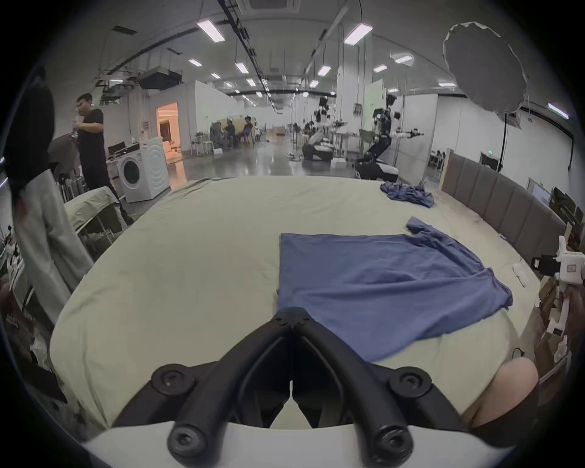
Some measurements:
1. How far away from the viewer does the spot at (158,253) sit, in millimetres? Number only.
391
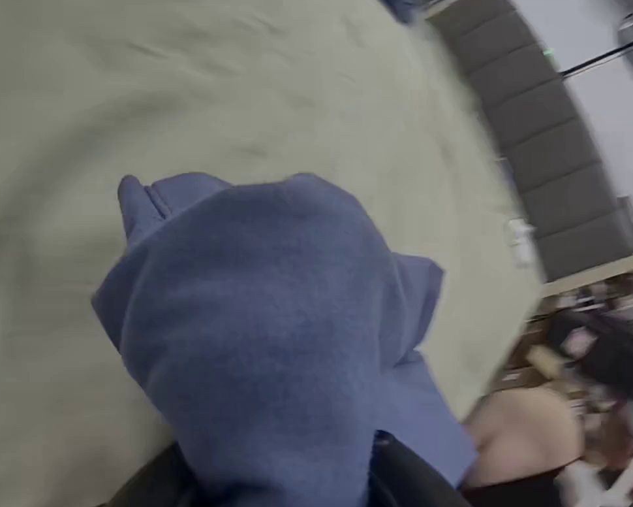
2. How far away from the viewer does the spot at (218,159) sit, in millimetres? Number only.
192
